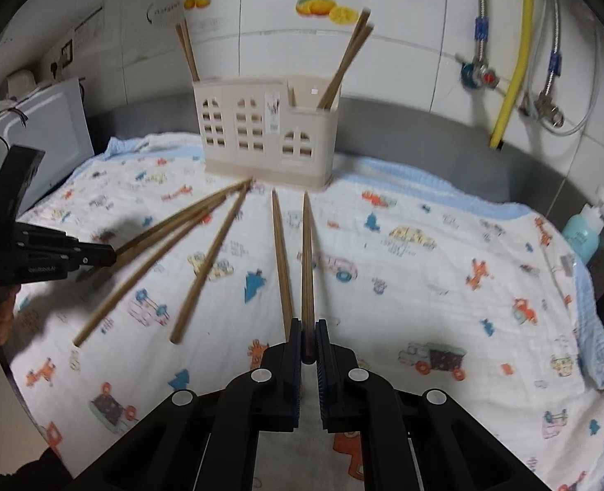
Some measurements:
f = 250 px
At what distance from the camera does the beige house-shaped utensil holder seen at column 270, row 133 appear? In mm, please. ~287 millimetres
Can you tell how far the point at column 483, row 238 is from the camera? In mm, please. ~274 millimetres
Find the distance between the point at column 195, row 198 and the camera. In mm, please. ~309 millimetres
